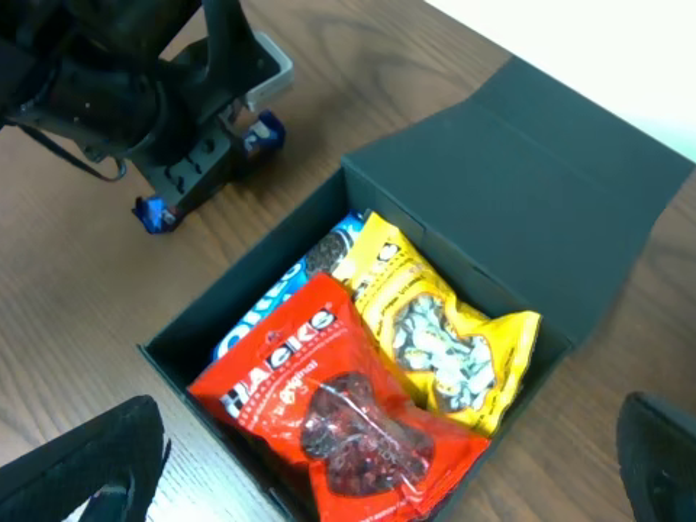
> Does the yellow packet appear on the left or right relative to the tool tip?
Right.
> what is distance of the yellow packet to the camera
(in inches) Roughly is fine. Write numbers in words.
Twelve inches.
> What left-right shift would put the TCP in line with the box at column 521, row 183, in inches? Roughly is fine. Write numbers in words.
Right: four inches.
> In the direction the gripper is pointing, how far off is the box, in inches? Roughly is fine. Write numbers in words.
Twelve inches.
